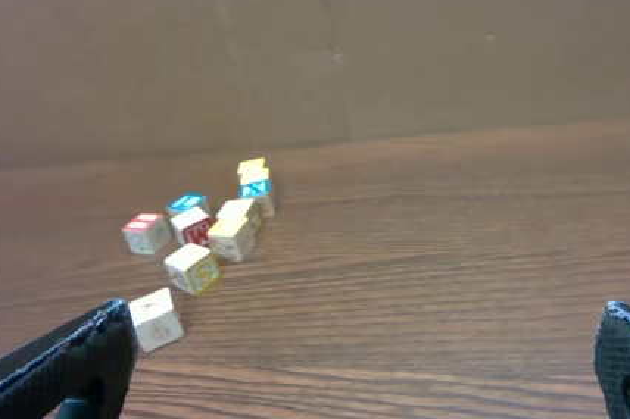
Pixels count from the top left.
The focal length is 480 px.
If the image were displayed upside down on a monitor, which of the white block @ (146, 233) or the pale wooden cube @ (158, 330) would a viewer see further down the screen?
The white block
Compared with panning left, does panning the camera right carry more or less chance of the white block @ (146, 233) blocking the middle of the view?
Less
